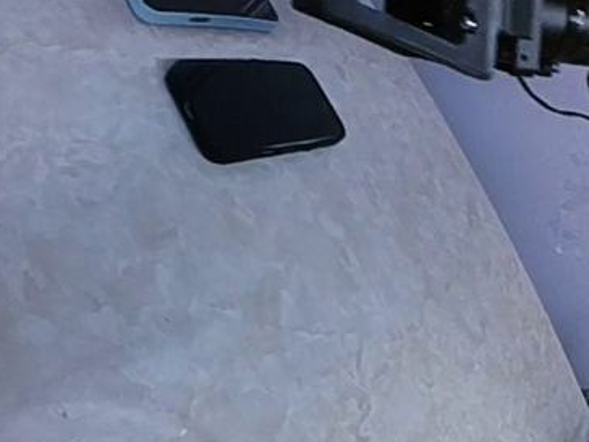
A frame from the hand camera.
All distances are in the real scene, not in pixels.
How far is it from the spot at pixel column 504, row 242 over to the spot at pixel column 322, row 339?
0.36 m.

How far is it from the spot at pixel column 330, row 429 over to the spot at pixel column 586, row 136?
0.52 m.

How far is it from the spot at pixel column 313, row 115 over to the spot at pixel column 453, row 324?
0.21 m.

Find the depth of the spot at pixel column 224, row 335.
0.29 m.

